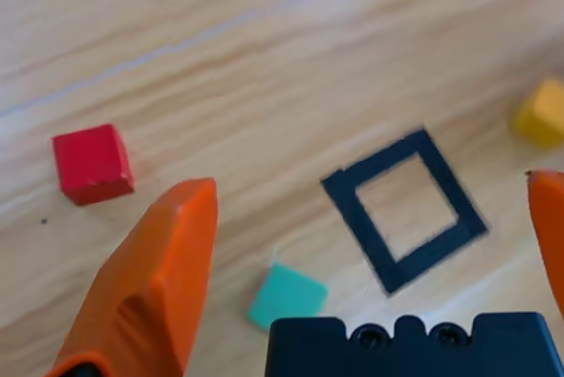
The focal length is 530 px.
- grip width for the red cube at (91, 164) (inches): 1.7
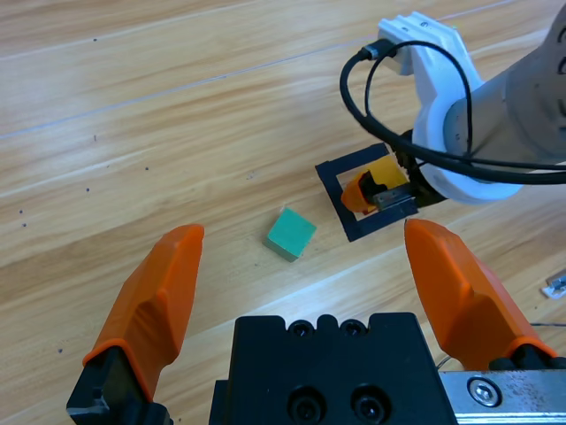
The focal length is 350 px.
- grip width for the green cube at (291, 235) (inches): 1.6
